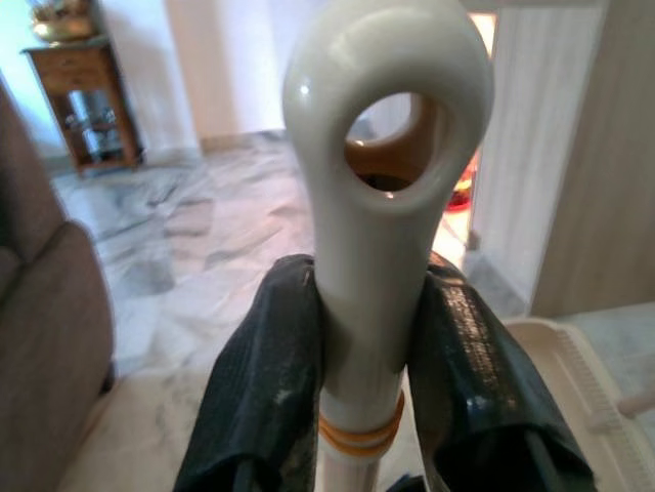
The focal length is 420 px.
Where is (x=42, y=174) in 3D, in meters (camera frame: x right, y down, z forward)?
(-0.589, -0.146, 0.836)

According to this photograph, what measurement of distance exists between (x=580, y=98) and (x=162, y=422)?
1.141m

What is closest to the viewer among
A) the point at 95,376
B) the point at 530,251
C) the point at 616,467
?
the point at 616,467

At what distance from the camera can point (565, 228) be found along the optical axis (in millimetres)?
996

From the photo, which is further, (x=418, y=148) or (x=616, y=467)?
(x=616, y=467)

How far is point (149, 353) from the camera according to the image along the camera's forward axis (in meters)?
1.142

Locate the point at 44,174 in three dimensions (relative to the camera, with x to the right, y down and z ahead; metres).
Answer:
(-0.588, -0.146, 0.840)

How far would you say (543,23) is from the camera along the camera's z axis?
92.9 centimetres

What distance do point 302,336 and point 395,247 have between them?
2.1cm

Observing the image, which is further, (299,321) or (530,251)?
(530,251)

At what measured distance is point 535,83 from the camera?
98.3cm

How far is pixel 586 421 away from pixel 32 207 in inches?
38.96

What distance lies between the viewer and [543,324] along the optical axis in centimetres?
54.4

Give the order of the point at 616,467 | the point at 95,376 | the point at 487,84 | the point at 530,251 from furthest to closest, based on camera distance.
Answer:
the point at 530,251 → the point at 95,376 → the point at 616,467 → the point at 487,84

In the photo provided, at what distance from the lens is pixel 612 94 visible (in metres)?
0.836

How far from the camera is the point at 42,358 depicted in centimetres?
77.7

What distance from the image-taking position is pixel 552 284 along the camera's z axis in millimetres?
1092

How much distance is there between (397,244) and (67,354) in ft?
3.077

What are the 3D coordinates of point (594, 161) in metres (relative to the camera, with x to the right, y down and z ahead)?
(0.567, -0.186, 0.906)

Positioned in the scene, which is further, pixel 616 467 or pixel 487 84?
pixel 616 467

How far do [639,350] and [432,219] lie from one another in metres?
1.257

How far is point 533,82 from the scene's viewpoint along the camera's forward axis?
0.987 metres

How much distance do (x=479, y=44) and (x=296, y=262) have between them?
0.168 feet
